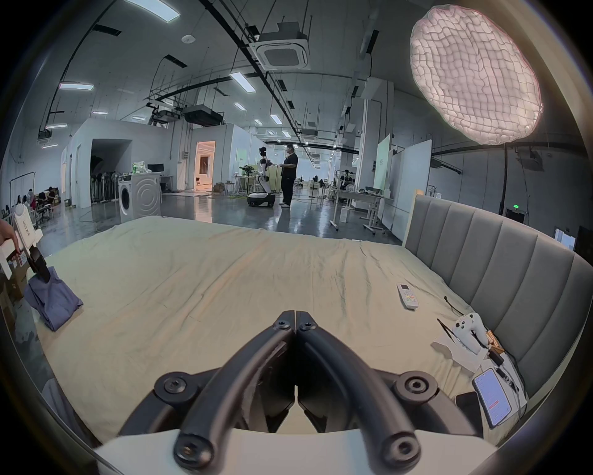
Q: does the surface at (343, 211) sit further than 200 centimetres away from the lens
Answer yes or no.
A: Yes
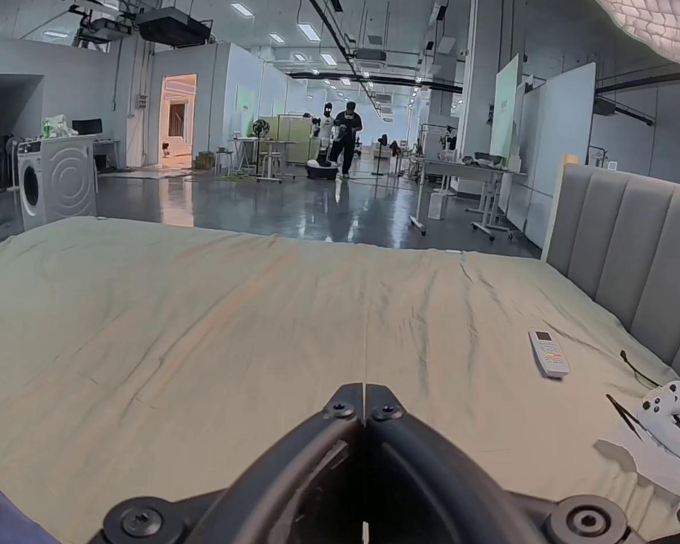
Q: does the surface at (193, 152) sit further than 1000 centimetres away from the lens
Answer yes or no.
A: No
